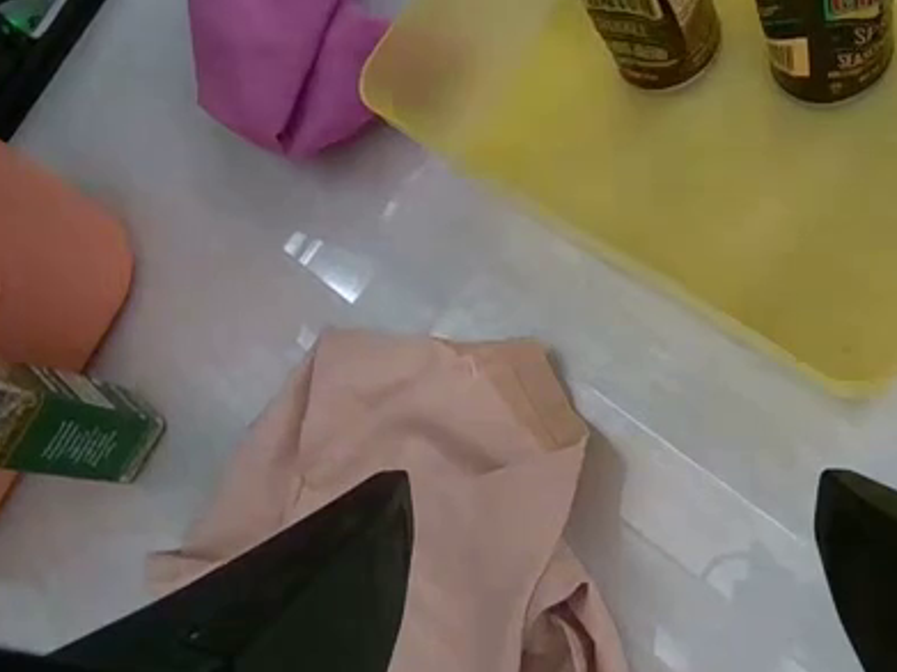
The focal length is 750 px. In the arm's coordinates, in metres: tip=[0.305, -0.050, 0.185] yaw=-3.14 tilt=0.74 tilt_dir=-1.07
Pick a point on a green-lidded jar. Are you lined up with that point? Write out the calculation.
Green-lidded jar: at (47, 420)
Where the gripper would land if it went straight down: (786, 551)
Error right in the image ≈ -0.323 m
Error up in the image ≈ 0.060 m
Image right, in the arm's axes = (cos(yaw), sin(yaw)) = (cos(-3.14), sin(-3.14)) = (-1.000, -0.002)
Image up, in the arm's axes = (-sin(yaw), cos(yaw)) = (0.002, -1.000)
Move = error right × image right + error up × image up = -0.323 × (-1.000, -0.002) + 0.060 × (0.002, -1.000) = (0.323, -0.059) m
New position = tip + move = (0.305, -0.050) + (0.323, -0.059) = (0.628, -0.109) m
Distance to move = √(0.323² + (-0.059)²) = 0.328 m
Lined up (within 0.02 m)? 0.328 ≥ 0.02, so no
